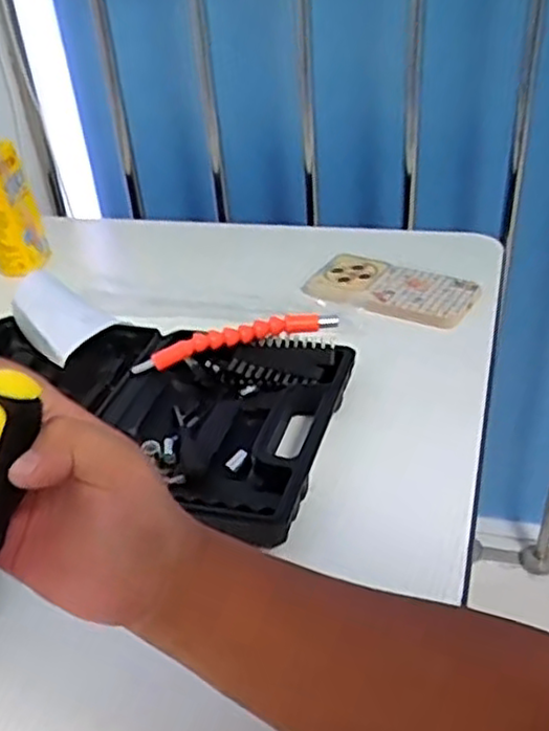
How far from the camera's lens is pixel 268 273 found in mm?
987

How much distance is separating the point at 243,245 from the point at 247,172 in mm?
134

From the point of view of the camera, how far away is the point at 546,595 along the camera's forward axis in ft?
3.955

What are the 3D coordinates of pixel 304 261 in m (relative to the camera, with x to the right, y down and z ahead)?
(0.038, -0.128, 0.957)

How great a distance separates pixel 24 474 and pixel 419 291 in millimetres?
531

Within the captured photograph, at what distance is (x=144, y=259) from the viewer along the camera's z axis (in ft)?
3.385

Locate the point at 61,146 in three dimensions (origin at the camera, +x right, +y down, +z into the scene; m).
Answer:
(-0.319, -0.324, 1.159)

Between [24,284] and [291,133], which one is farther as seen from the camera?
[291,133]

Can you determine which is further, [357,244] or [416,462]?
[357,244]

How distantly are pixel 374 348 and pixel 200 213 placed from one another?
45.8cm

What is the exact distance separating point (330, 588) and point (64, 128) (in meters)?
0.989

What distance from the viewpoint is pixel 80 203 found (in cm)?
118.5

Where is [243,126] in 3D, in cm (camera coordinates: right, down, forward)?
(-4.0, -30.4, 100.1)

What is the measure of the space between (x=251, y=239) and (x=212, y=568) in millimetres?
694

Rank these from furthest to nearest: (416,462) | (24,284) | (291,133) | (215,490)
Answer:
(291,133)
(416,462)
(24,284)
(215,490)

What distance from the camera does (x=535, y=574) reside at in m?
1.232

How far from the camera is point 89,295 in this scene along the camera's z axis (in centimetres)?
78.2

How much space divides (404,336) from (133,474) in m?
0.465

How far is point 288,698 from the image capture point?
0.302 meters

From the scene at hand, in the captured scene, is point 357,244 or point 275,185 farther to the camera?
point 275,185

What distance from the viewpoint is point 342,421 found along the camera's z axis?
764 millimetres

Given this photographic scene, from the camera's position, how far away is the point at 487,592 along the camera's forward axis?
3.894 ft

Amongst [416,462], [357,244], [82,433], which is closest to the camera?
[82,433]
